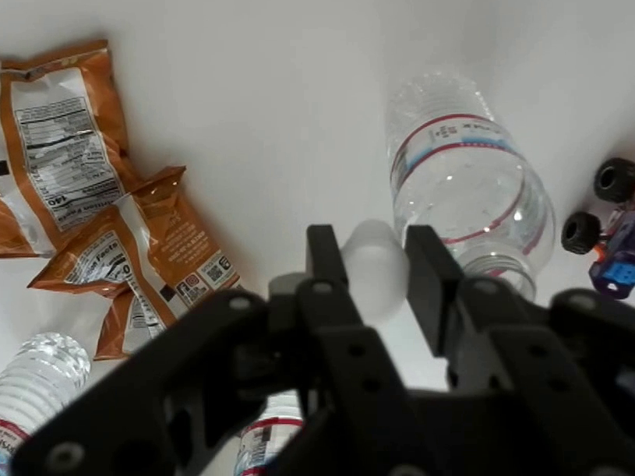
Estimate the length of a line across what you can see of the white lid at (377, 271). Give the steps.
Actual size ≈ 3.1 cm
Edges: (366, 220), (388, 320)
Apparent size = sqrt((388 - 366)^2 + (320 - 220)^2) = 102 px
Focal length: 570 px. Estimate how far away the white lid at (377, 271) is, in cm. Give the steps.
Distance from the camera = focal length * actual size / apparent size = 570 * 3.1 / 102 = 17.3 cm
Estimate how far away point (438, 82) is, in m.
0.346
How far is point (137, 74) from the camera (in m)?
0.373
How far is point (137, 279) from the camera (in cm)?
37.5
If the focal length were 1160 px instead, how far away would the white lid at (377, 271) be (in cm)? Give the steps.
Distance from the camera = focal length * actual size / apparent size = 1160 * 3.1 / 102 = 35.3 cm
